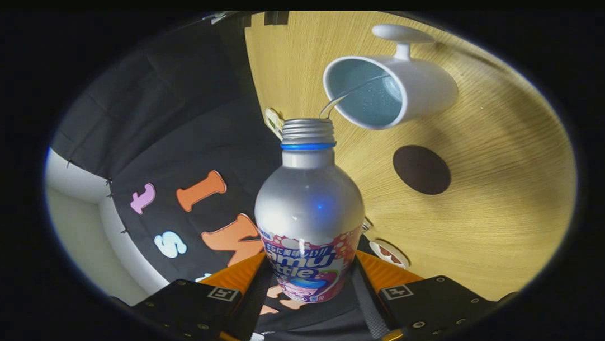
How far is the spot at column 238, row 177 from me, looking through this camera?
In this image, the depth of the spot at column 238, row 177 is roughly 64.1 centimetres.
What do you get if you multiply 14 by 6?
84
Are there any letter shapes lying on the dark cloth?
Yes, several colourful ones.
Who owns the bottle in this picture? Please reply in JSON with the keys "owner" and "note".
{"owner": null, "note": "The photo can't show who owns the bottle."}
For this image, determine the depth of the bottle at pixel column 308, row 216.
Measured from the camera, the bottle at pixel column 308, row 216 is 8.2 centimetres away.
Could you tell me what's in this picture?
A fisheye view from a gripper shows a silver bottle with a colourful label between its jaws, with a tilted white cup, a wood-grain surface and colourful letter shapes on a dark cloth beyond.
